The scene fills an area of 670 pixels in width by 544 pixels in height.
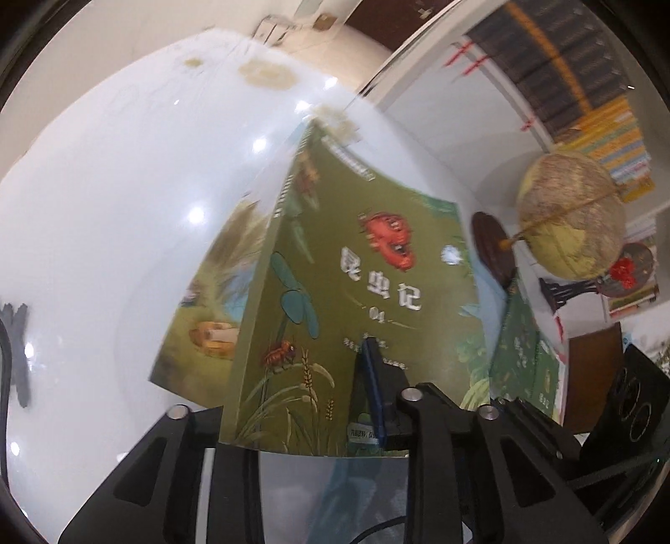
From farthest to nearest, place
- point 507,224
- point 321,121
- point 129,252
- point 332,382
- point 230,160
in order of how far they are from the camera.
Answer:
point 507,224, point 321,121, point 230,160, point 129,252, point 332,382

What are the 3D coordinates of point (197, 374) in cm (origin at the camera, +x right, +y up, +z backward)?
(-6.5, -4.6, -10.6)

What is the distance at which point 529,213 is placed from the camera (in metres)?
0.25

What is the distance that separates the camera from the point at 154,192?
0.498 feet

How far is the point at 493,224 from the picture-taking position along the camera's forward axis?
36.7 centimetres

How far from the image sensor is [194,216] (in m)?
0.16

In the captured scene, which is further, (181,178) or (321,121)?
(321,121)

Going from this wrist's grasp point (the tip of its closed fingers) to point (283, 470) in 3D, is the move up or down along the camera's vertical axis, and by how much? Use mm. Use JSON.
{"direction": "down", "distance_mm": 94}

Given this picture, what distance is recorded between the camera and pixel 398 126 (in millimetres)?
344

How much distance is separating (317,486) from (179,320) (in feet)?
0.48

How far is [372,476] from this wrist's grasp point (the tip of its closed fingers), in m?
0.13

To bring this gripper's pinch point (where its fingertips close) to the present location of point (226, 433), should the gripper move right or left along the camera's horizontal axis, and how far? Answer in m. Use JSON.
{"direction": "left", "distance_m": 0.029}

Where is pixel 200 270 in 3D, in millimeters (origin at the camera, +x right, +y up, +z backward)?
(-68, 4, -122)

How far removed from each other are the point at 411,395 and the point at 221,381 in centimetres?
8.8

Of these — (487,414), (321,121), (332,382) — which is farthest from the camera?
(321,121)

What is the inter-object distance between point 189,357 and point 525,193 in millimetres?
393

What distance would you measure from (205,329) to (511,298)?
399 mm

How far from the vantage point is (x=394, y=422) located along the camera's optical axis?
7.1 cm

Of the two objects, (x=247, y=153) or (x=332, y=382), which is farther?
(x=247, y=153)

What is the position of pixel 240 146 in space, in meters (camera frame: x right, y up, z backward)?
(-0.081, 0.117, -0.198)

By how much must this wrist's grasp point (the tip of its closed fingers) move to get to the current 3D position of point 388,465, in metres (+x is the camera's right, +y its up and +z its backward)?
(0.046, -0.118, -0.036)

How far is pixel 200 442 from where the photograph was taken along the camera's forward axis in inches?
2.47

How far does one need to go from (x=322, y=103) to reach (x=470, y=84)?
21.1 centimetres

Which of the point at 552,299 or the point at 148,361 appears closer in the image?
the point at 148,361

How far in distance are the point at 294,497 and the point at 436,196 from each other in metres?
0.37

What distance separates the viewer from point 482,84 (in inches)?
9.16

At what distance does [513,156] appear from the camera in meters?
0.30
